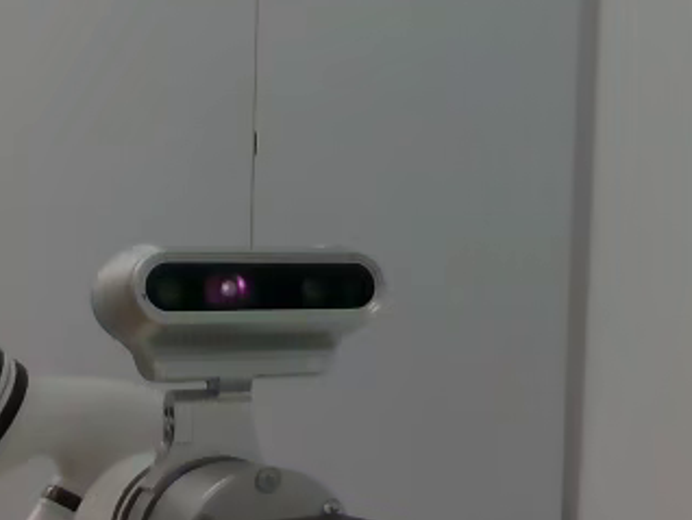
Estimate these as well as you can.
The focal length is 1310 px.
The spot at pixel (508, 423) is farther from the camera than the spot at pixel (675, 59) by 1 ft.
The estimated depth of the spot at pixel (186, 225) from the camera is 5 ft.
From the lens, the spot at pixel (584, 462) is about 5 ft away.
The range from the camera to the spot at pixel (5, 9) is 5 ft.
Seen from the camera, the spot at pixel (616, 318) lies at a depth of 4 ft.
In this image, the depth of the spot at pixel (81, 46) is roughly 5 ft.
